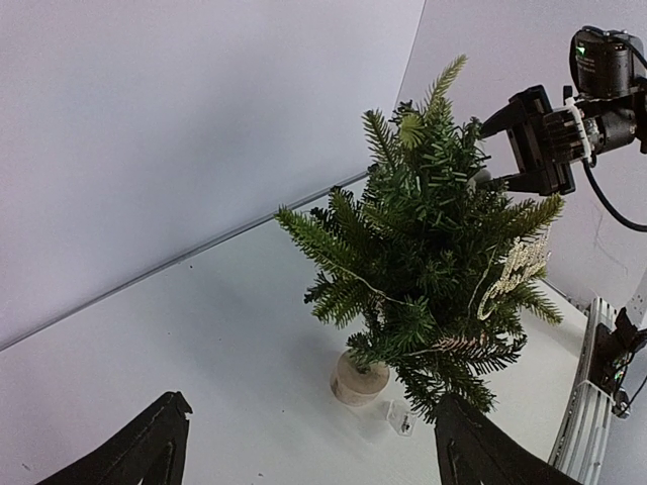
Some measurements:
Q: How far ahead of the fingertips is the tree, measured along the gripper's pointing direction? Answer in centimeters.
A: 13.0
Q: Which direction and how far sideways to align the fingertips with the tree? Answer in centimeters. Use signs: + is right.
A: +6.3
